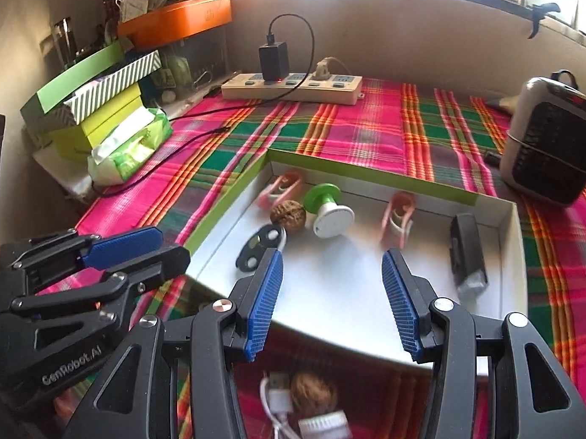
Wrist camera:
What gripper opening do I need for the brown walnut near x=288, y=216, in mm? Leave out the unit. 26
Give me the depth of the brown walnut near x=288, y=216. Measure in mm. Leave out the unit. 203
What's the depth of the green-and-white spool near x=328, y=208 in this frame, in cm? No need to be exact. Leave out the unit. 20
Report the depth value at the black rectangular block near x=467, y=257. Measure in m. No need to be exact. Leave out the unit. 0.16
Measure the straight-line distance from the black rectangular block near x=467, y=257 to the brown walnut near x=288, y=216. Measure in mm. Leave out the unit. 140
